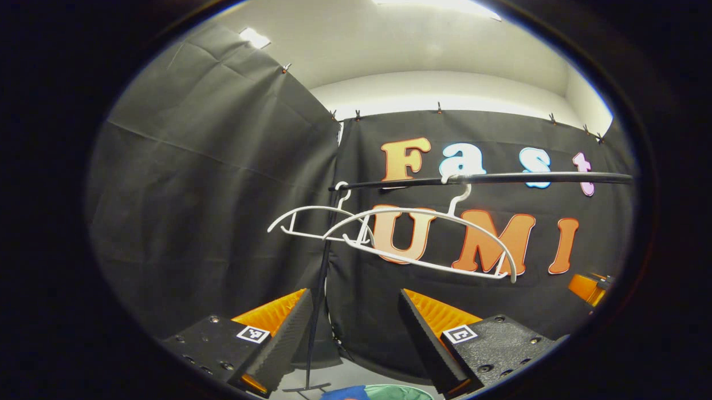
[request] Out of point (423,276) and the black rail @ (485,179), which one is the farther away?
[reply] point (423,276)
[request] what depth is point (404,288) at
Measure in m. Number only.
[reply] 0.705
